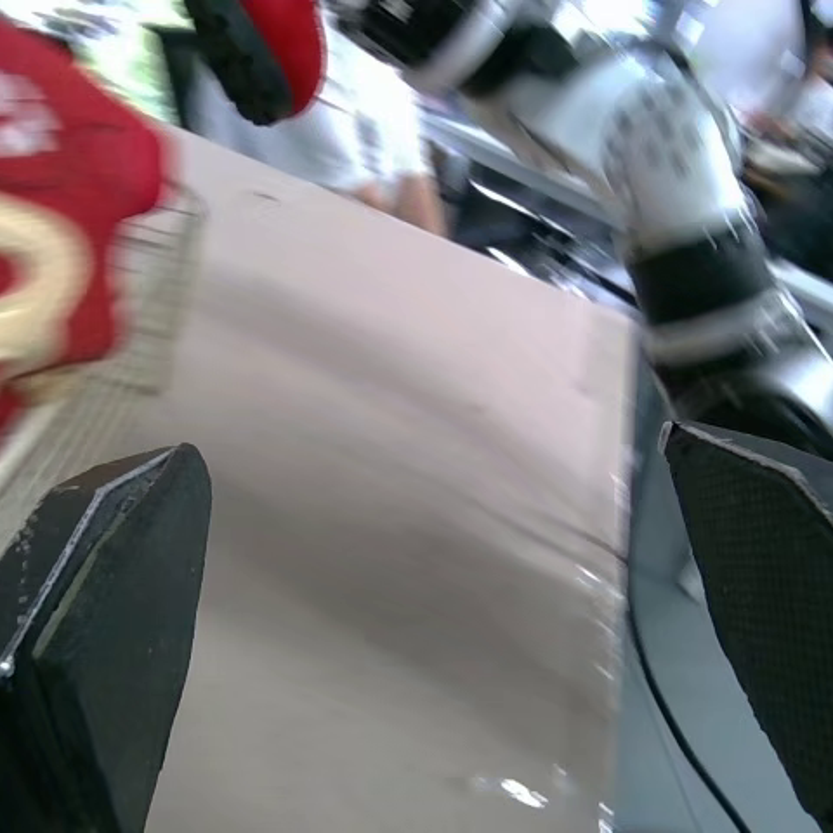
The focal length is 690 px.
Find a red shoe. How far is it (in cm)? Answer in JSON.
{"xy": [266, 61], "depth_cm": 21.2}
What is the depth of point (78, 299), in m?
0.166
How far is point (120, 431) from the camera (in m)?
0.320
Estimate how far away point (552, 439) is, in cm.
43.3
